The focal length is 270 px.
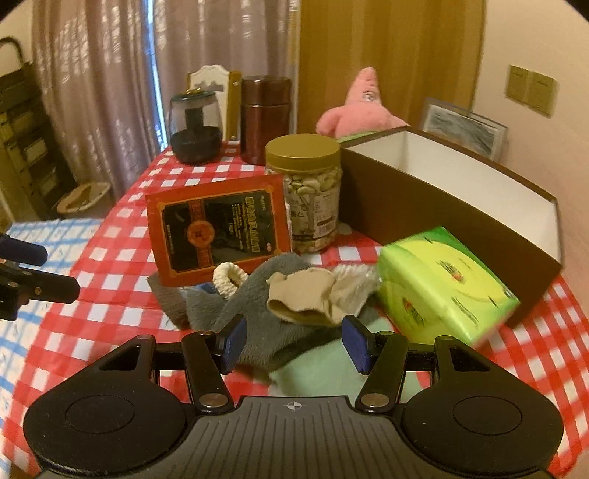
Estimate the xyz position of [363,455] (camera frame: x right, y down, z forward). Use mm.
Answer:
(13, 37, 40)

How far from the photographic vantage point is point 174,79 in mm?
1218

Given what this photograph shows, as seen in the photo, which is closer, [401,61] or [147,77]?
[401,61]

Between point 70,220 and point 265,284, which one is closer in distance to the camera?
point 265,284

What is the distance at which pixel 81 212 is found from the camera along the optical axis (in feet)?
4.52

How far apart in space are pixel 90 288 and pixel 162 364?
0.32 metres

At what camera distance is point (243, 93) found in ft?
1.63

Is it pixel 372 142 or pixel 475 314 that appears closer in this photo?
pixel 475 314

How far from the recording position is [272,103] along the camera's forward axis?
498mm

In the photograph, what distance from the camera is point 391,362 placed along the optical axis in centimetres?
7.4

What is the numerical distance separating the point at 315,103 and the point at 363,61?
6.75 inches

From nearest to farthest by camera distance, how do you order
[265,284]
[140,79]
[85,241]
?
[265,284]
[85,241]
[140,79]

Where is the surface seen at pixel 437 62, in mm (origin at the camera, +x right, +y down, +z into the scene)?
(380, -505, 519)

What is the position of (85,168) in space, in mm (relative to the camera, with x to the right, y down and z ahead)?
(-1541, -643, 1541)

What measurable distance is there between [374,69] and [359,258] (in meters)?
0.51

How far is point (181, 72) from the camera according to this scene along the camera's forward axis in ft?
3.94

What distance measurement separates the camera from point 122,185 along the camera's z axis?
65.15 inches

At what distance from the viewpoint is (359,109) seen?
524 millimetres

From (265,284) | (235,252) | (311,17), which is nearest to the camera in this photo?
(265,284)

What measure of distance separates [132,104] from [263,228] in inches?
63.17

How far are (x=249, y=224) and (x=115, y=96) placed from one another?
1676 mm

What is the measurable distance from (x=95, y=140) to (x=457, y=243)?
2.06 m

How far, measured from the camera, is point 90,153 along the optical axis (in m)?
1.47
